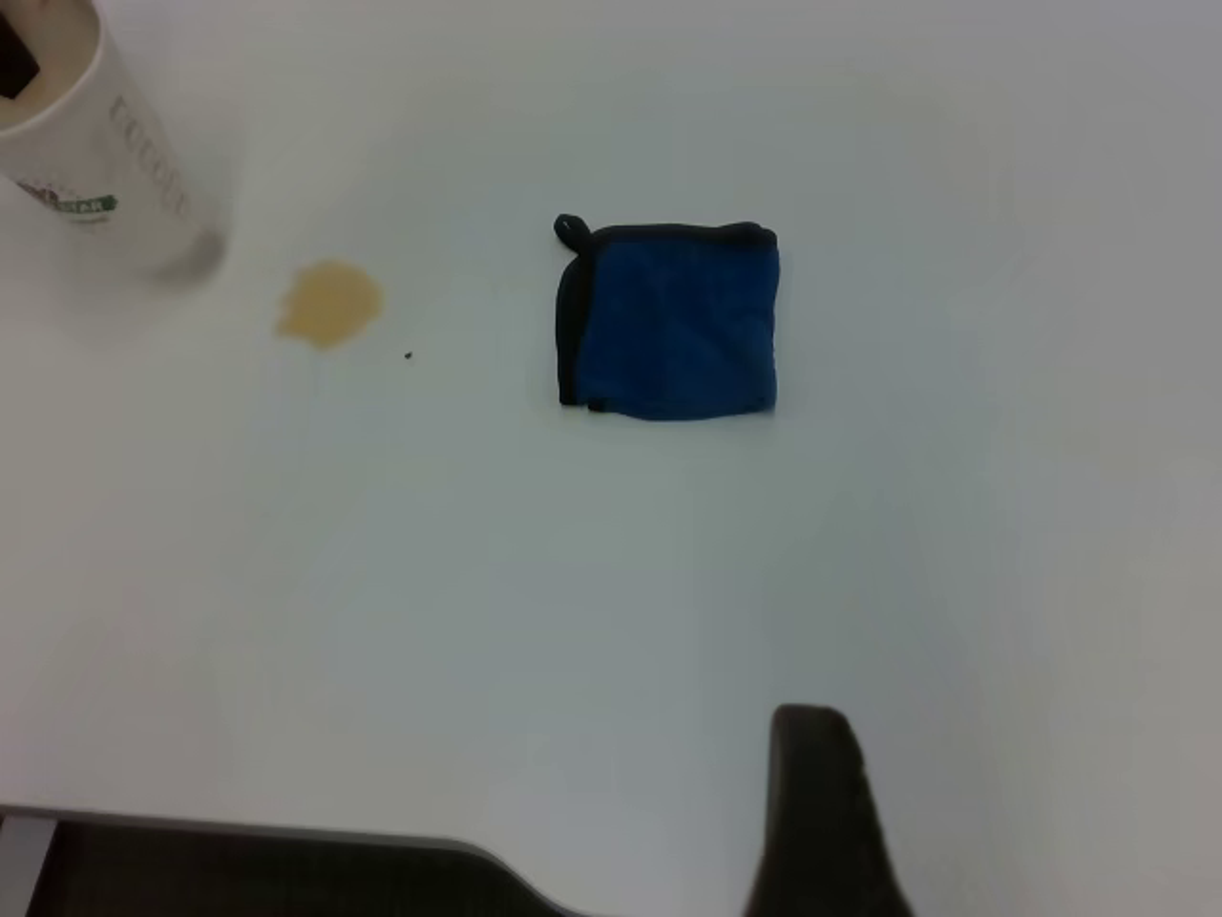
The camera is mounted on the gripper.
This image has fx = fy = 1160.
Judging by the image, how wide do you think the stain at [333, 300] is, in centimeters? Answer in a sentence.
In reality, the stain at [333, 300] is 4.8 centimeters wide.

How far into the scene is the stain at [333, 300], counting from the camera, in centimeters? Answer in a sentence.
Relative to the camera, the stain at [333, 300] sits at a depth of 60.9 centimeters.

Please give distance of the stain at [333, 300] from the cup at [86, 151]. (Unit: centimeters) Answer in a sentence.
Between the stain at [333, 300] and the cup at [86, 151], the distance is 13.8 centimeters.

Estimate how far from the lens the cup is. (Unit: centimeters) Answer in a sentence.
As far as I can tell, the cup is 51.4 centimeters from the camera.

